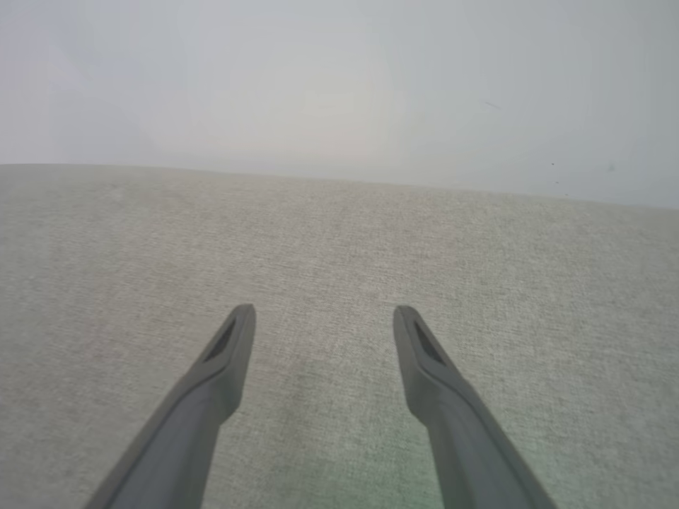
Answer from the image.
spatial distance the white wall at 320,78 to pixel 271,88 (millimeters)	66
camera range to pixel 211,215 (millimeters)	273
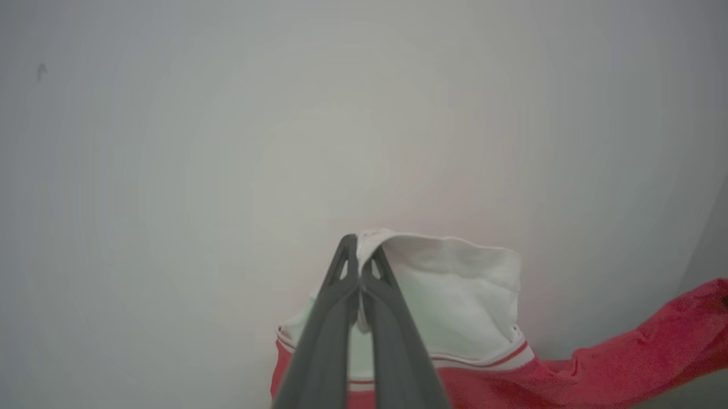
spatial distance pixel 542,79 to pixel 381,119 (millimeters)	125
camera range to pixel 128,217 (millimeters)	206
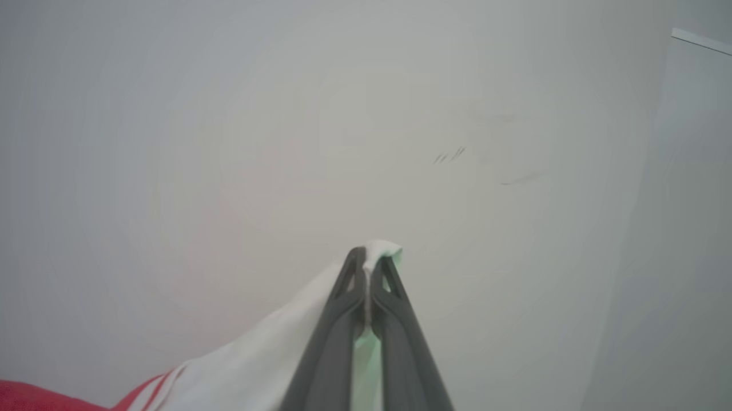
spatial distance pixel 131,295 to the pale wall at 286,115 (millimeters)	290
camera range to the pale wall at 286,115 (millimeters)	356
